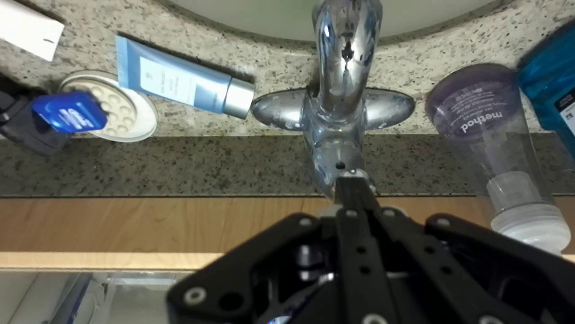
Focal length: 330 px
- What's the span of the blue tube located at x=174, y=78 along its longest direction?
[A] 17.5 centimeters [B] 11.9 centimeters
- [B] 11.9 centimeters
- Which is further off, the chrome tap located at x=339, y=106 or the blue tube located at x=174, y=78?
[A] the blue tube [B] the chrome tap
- [A] the blue tube
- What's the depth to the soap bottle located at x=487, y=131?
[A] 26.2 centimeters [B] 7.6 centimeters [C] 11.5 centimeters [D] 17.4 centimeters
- [A] 26.2 centimeters
